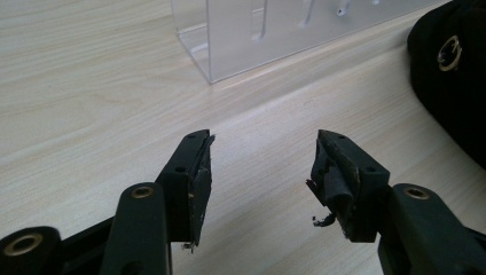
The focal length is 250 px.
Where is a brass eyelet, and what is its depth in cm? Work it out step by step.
Pixel: (451, 48)
Endpoints: (444, 72), (454, 35)
Span in the image = √((454 − 444)² + (72 − 35)²) = 38 px
Physical span ≈ 2.8 cm
Depth = focal length × physical span ÷ span in the image = 250 × 2.8 ÷ 38 = 18.4 cm
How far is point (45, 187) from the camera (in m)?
0.141
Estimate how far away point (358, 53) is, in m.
0.225
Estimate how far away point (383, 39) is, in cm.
23.9
